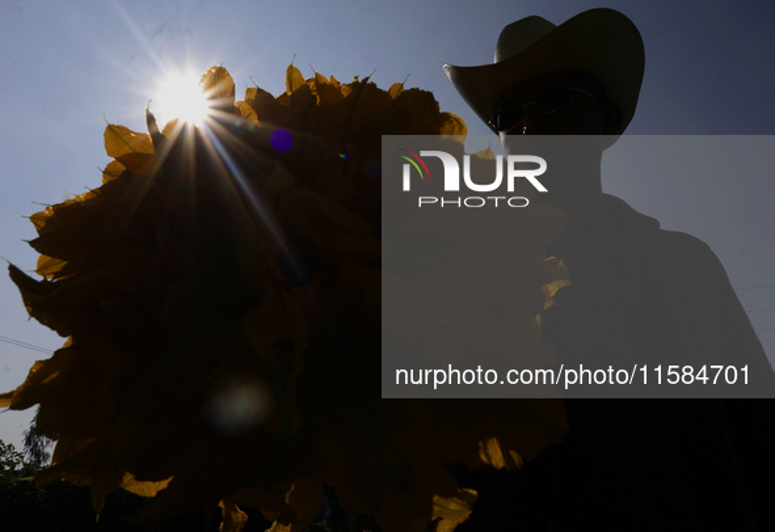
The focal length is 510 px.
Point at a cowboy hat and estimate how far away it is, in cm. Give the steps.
Position in the image: (560, 53)
Edges: (447, 76), (641, 47)
Size in the image = sqrt((641 - 447)^2 + (76 - 47)^2) = 196 px
Actual size ≈ 32.0 cm
Depth = focal length * actual size / size in the image = 510 * 32.0 / 196 = 83.3 cm
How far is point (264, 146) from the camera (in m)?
0.32
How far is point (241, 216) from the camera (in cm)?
29.1
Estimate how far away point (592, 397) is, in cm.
59.2
